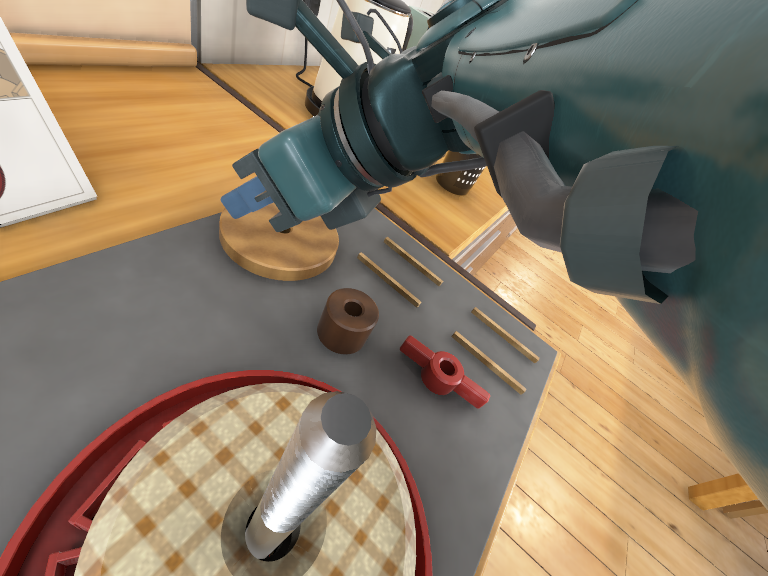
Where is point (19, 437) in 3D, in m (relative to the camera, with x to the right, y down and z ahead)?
(-0.229, 0.094, 0.218)

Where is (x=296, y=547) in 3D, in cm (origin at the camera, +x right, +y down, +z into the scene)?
(-3.5, 10.5, 14.0)

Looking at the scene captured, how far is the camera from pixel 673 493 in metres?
1.56

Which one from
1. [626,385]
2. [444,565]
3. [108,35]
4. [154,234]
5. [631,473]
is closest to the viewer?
[444,565]

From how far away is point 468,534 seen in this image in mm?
275

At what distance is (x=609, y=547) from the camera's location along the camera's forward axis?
50.64 inches

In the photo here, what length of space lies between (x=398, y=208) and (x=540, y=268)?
2.19 meters

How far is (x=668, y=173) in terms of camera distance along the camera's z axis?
0.03 metres

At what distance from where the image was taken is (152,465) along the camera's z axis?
0.13 meters

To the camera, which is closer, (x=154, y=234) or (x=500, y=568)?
(x=154, y=234)

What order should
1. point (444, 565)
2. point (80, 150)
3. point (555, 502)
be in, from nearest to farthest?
point (444, 565), point (80, 150), point (555, 502)

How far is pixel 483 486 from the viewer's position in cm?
30.5

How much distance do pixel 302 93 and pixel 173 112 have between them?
0.30m

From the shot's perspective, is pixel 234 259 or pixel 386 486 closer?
pixel 386 486

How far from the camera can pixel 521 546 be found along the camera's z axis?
1.18 meters

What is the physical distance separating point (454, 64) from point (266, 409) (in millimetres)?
162

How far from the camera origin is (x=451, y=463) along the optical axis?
30.8cm

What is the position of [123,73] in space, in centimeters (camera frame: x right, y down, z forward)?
(-41.6, -34.2, 55.3)

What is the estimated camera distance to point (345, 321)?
1.029ft

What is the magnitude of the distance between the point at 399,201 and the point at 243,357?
392mm

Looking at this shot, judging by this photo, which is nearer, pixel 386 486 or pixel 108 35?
pixel 386 486

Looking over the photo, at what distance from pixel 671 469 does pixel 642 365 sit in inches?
25.91

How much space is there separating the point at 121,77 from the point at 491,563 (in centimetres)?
153.7
